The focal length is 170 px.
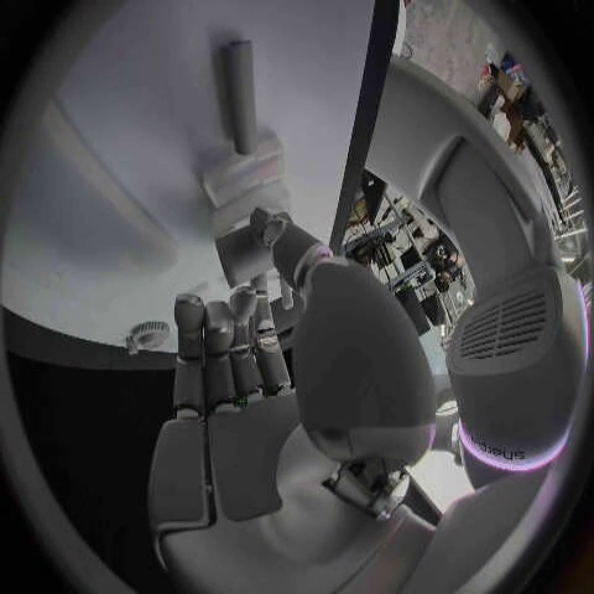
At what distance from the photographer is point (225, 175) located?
0.088m

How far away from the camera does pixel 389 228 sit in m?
1.176

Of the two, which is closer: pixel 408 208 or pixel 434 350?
pixel 408 208

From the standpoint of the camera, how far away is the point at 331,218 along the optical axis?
19.5 cm

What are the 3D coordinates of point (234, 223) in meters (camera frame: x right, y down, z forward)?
(-0.050, -0.050, 0.132)

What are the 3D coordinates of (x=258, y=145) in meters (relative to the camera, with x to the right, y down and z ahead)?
(-0.022, -0.076, 0.087)

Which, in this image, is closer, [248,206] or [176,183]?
[176,183]

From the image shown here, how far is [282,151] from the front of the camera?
0.094 m

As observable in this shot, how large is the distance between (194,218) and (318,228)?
141 millimetres

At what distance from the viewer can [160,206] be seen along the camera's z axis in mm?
87

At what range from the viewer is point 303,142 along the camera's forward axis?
10.2cm

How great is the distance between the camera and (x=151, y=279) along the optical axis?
128mm

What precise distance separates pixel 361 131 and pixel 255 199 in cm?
10.4

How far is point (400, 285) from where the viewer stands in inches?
47.28

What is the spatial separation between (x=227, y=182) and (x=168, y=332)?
0.211 m

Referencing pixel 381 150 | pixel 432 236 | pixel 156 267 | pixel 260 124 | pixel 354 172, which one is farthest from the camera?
pixel 432 236

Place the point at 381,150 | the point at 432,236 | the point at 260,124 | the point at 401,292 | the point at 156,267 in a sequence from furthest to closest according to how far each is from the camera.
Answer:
the point at 432,236 → the point at 401,292 → the point at 381,150 → the point at 156,267 → the point at 260,124

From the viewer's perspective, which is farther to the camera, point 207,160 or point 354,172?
point 354,172

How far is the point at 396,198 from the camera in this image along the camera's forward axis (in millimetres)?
1716

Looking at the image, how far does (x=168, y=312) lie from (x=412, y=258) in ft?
5.558

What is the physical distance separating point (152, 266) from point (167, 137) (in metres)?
0.096

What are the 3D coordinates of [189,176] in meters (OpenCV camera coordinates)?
(-0.066, -0.062, 0.085)

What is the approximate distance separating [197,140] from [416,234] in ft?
9.494
